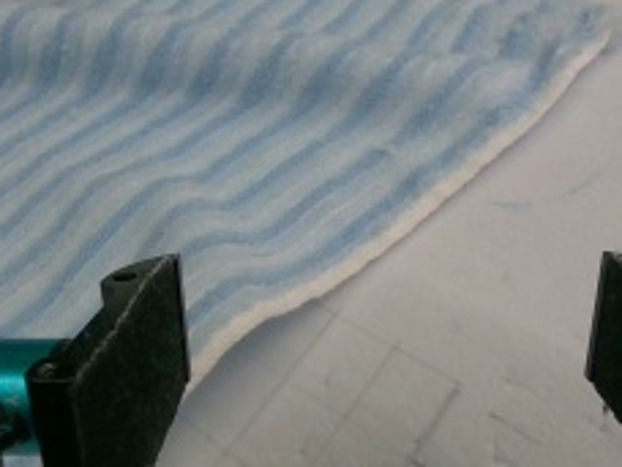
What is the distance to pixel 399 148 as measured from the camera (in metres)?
0.21

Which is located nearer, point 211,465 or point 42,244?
point 211,465

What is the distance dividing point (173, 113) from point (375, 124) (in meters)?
0.08

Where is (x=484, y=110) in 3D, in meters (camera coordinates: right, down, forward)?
(0.063, -0.044, 0.216)

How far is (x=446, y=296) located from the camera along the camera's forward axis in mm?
168

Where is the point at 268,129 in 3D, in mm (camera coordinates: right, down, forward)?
(-15, -38, 222)

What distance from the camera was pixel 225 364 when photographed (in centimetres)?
16.2

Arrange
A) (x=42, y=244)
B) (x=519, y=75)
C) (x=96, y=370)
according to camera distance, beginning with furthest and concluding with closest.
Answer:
(x=519, y=75), (x=42, y=244), (x=96, y=370)

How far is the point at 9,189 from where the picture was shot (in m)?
0.21

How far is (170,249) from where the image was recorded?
18.6cm

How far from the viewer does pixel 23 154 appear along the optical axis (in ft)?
0.73

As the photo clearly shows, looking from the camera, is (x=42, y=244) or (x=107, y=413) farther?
(x=42, y=244)

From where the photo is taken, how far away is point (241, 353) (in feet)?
0.54

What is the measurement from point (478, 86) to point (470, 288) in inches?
3.64

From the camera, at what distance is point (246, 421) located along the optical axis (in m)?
0.15

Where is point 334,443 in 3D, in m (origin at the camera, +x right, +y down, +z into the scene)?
(0.006, 0.052, 0.144)

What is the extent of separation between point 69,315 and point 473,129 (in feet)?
0.48

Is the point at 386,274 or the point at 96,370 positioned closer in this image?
the point at 96,370

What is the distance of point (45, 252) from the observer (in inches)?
7.58

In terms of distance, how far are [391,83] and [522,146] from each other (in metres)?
0.06

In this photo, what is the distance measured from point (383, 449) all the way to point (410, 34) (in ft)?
0.58

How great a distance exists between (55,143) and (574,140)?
0.612ft

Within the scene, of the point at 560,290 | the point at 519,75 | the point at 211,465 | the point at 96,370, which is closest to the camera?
the point at 96,370
